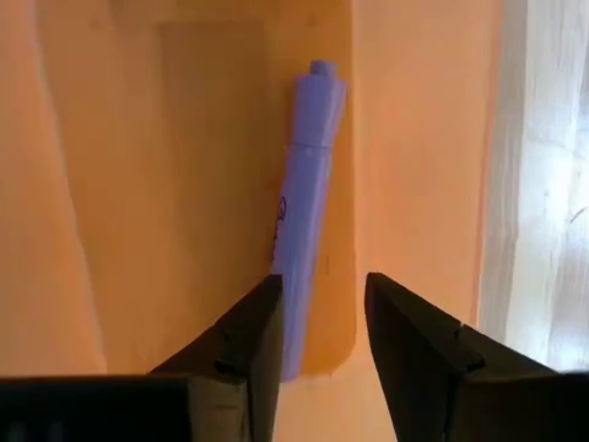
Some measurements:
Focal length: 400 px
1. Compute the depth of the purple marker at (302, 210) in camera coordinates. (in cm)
14.2 cm
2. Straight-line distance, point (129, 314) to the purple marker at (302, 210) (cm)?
8.3 cm
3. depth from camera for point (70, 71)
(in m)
0.134 m
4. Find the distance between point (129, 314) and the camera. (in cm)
16.0 cm
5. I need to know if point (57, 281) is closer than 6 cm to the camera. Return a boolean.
False
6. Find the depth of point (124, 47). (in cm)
13.6 cm
